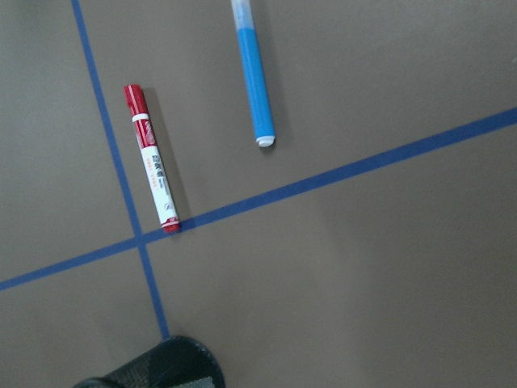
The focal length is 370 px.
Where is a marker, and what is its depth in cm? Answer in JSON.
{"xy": [170, 221], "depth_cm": 33.2}
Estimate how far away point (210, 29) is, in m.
0.328
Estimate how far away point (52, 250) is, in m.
0.411
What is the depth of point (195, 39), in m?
0.334
